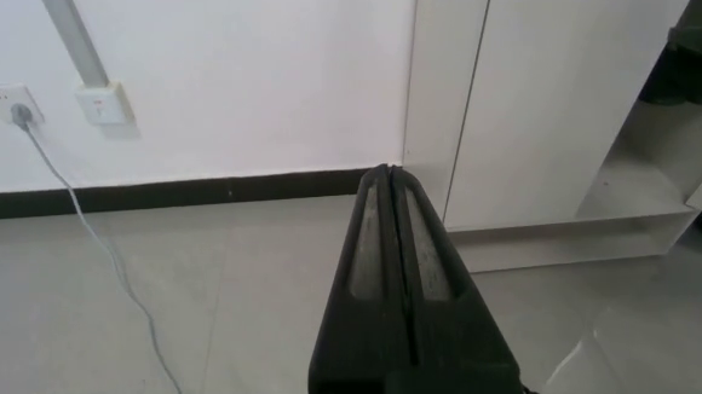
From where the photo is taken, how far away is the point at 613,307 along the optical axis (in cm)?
64.2

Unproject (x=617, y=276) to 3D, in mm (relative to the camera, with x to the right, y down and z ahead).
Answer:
(476, 142, 684)

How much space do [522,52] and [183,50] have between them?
0.475 metres

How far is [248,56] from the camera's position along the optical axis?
60.7 cm

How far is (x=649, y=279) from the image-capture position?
26.74 inches

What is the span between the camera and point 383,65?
64.0cm

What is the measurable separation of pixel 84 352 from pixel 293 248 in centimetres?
34.5

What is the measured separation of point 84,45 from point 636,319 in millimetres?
949

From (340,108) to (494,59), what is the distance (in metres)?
0.321

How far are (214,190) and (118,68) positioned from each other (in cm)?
25.4

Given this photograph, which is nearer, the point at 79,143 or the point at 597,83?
the point at 597,83

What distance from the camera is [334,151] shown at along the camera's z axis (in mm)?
732

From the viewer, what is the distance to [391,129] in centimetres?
71.6

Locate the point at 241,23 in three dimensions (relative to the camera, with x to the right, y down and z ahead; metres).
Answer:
(-0.162, -0.256, 0.577)

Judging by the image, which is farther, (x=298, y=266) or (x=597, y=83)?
(x=298, y=266)

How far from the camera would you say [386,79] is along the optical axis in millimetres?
656

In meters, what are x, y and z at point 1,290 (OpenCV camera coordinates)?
(-0.567, 0.152, 0.635)

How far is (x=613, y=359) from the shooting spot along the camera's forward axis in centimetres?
58.2

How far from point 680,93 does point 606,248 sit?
305mm

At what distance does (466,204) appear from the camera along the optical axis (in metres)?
0.552
